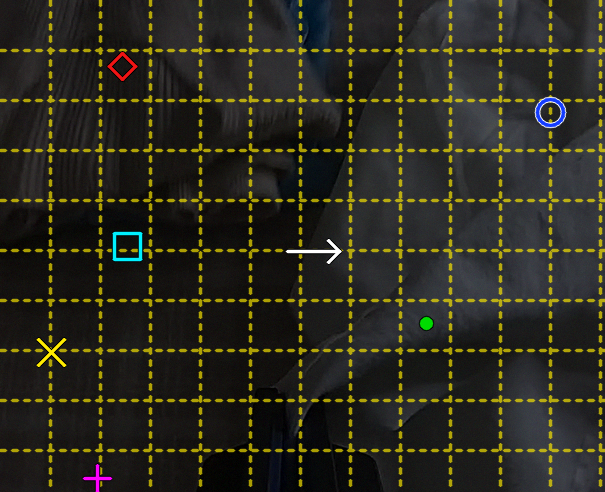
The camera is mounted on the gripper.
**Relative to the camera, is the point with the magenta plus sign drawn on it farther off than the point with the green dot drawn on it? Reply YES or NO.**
YES.

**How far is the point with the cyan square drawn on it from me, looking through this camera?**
About 28.9 centimeters.

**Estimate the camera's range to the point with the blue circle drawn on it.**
About 27.6 centimeters.

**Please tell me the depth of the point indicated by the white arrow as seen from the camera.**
About 23.2 centimeters.

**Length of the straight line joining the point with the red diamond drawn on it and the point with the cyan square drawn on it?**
About 9.7 centimeters.

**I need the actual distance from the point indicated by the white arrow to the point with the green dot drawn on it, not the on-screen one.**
About 9.0 centimeters.

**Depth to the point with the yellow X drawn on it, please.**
About 26.1 centimeters.

